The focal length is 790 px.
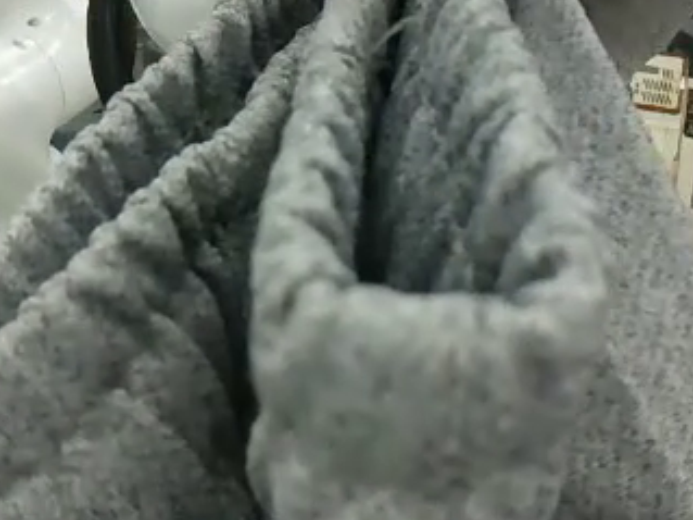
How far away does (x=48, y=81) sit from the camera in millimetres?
648

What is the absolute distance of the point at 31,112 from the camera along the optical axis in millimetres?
631

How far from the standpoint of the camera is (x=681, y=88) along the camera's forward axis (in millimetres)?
1671

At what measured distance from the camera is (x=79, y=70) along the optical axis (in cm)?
67.7

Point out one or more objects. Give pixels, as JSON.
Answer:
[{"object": "gathered waistband", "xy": [368, 290]}]

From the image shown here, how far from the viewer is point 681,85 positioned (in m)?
1.686
